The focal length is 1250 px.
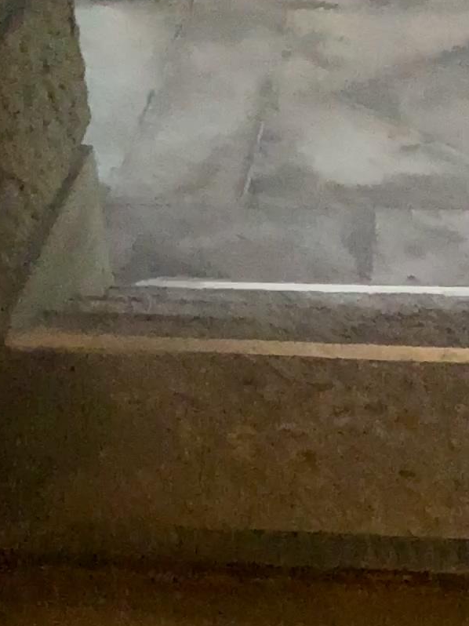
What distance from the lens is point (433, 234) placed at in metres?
4.34

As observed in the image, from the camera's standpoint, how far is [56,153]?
308 cm

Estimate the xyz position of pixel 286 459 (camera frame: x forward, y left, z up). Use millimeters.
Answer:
(2173, -91, -256)

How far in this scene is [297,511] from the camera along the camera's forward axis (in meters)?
2.04

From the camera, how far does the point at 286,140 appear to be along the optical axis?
5025mm

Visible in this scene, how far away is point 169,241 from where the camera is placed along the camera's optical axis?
14.3ft

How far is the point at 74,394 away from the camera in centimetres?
239

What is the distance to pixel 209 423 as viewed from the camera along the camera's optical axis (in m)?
2.28

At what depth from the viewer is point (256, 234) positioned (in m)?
4.38

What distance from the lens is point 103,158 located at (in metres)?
4.94

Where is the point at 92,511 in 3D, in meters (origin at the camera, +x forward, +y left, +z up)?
(2.07, 0.24, -0.33)
